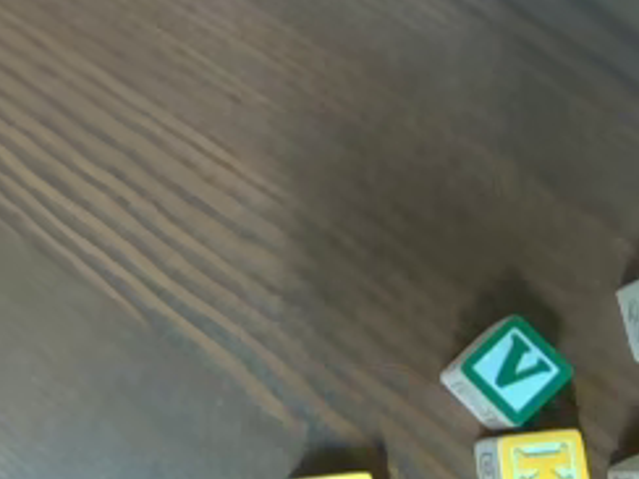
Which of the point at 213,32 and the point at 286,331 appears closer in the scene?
the point at 286,331

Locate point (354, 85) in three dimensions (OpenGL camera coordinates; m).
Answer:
(0.013, 0.065, -0.381)

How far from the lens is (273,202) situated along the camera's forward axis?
36.3 cm

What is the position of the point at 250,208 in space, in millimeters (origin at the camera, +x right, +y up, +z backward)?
(-30, 13, -361)

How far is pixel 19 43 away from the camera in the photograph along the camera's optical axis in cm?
37.0

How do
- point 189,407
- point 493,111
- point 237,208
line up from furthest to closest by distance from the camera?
point 493,111 > point 237,208 > point 189,407

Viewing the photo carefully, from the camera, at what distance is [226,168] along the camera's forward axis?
364mm

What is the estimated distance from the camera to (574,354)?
35.9cm

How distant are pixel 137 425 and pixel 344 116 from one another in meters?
0.16

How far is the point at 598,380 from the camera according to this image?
1.171 ft

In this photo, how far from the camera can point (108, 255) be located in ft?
1.14

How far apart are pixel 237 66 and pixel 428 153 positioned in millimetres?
89

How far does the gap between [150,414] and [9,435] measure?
0.192 feet

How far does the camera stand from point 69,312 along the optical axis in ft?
1.12

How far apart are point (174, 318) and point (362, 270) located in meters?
0.08

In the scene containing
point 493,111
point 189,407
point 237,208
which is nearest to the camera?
point 189,407

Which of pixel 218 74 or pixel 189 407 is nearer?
pixel 189 407

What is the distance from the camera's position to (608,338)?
1.188 ft

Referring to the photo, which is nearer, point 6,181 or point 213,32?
point 6,181

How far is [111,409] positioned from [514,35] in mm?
233

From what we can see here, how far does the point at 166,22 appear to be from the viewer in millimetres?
380

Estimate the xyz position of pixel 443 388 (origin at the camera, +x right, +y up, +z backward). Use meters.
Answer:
(0.048, -0.060, -0.349)

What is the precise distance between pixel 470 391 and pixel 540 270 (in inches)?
2.61
